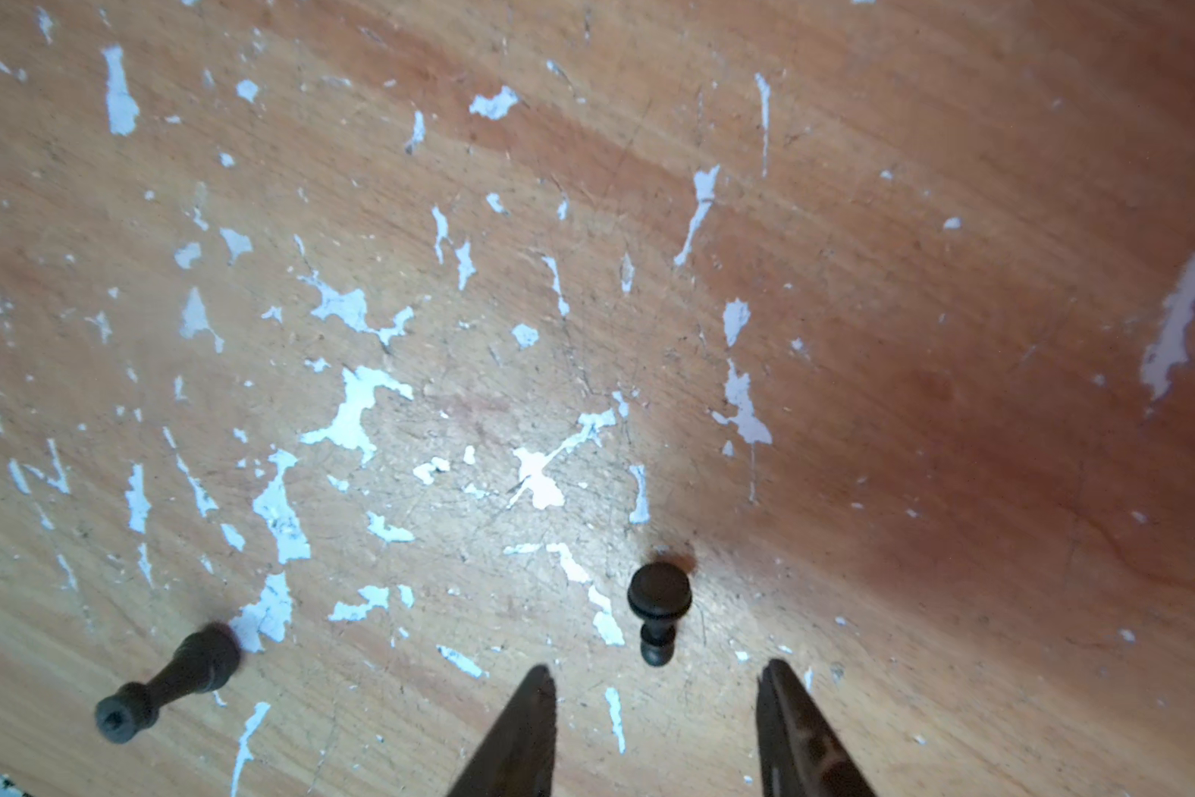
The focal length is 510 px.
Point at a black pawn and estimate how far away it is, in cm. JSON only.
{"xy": [658, 593], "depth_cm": 12.2}
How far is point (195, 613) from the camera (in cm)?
15.8
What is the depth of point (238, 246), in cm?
13.4
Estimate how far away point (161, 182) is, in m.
0.134
